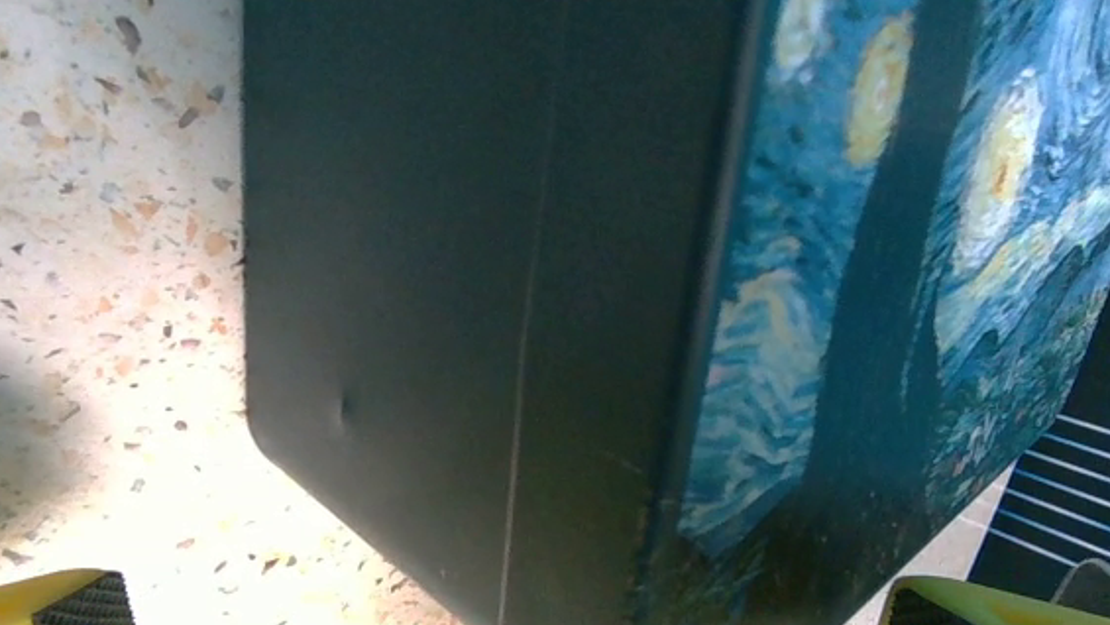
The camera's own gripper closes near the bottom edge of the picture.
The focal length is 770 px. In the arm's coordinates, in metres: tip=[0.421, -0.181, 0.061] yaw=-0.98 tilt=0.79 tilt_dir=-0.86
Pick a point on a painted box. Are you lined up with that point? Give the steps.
Painted box: at (450, 254)
Where the gripper would land, going straight down: (292, 461)
Error right in the picture: about -0.006 m, after correcting for the viewing angle (in raw pixels, the point is right of the landing spot)
Error up in the picture: about 0.046 m
Picture right, in the arm's axes = (cos(yaw), sin(yaw)) = (cos(-0.98), sin(-0.98)) = (0.557, -0.830)
Picture up, in the arm's axes = (-sin(yaw), cos(yaw)) = (0.830, 0.557)
Move = error right * picture right + error up * picture up = -0.006 * (0.557, -0.830) + 0.046 * (0.830, 0.557) = (0.035, 0.031) m
New position = tip + move = (0.421, -0.181) + (0.035, 0.031) = (0.456, -0.150) m
Length of the move = sqrt(0.035^2 + 0.031^2) = 0.047 m
Lined up (within 0.02 m)? 0.047 >= 0.02, so no
